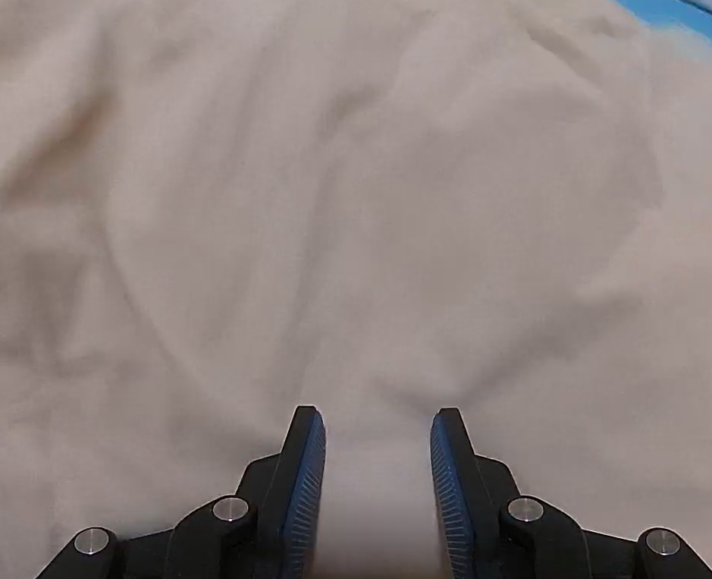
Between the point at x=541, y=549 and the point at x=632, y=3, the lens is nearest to the point at x=541, y=549.
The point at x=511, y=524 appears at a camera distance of 69 millimetres.
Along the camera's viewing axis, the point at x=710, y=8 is 455 millimetres out.
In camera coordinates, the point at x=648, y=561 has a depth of 57 millimetres.
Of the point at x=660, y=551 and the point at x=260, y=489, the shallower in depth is the point at x=660, y=551.
